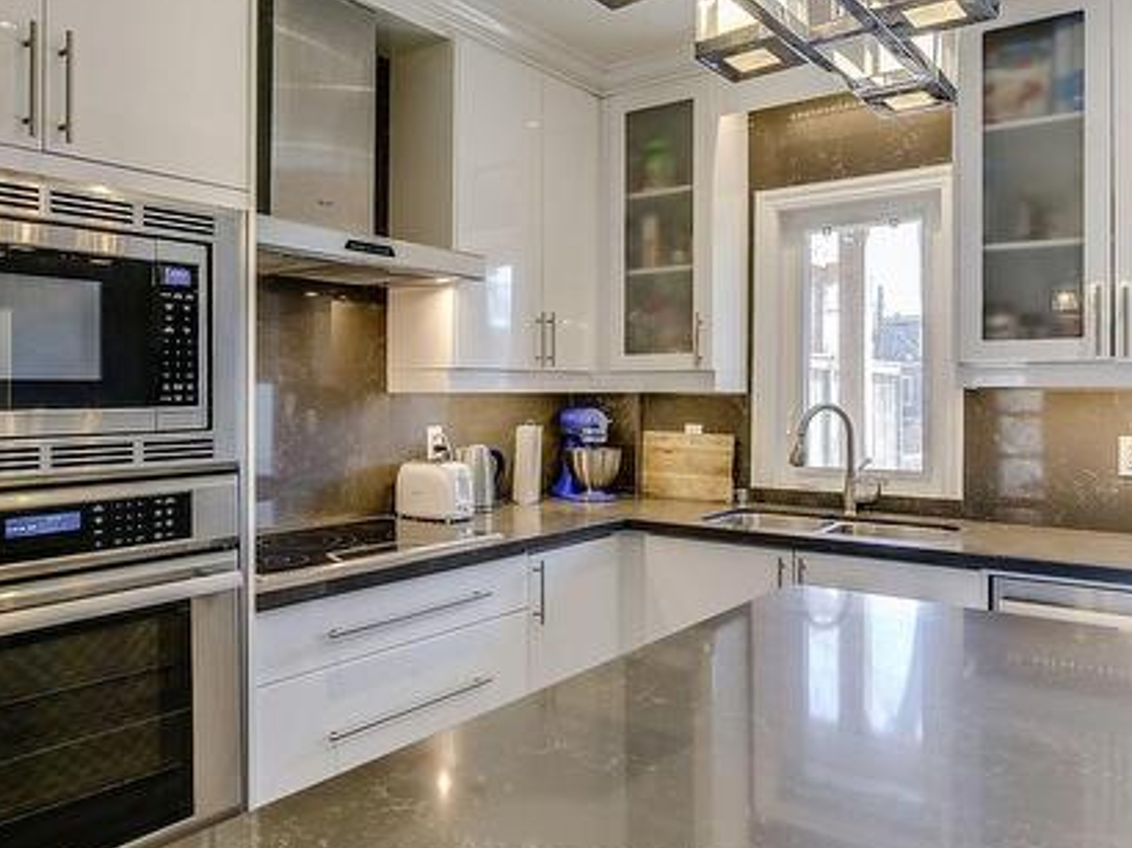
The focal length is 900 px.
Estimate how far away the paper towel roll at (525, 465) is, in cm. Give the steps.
Opposite edges: (528, 423), (526, 505)
Actual size ≈ 29.3 cm
Size in the image = √((528 - 526)² + (505 - 423)²) = 82 px
Distance = focal length × actual size / size in the image = 900 × 29.3 / 82 = 321.6 cm
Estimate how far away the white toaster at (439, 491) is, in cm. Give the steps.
Opposite edges: (394, 493), (473, 493)
Actual size ≈ 24.1 cm
Size in the image = 473 - 394 = 79 px
Distance = focal length × actual size / size in the image = 900 × 24.1 / 79 = 274.6 cm
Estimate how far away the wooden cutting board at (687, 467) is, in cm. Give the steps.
Opposite edges: (639, 465), (735, 465)
Actual size ≈ 36.0 cm
Size in the image = 735 - 639 = 96 px
Distance = focal length × actual size / size in the image = 900 × 36.0 / 96 = 337.5 cm
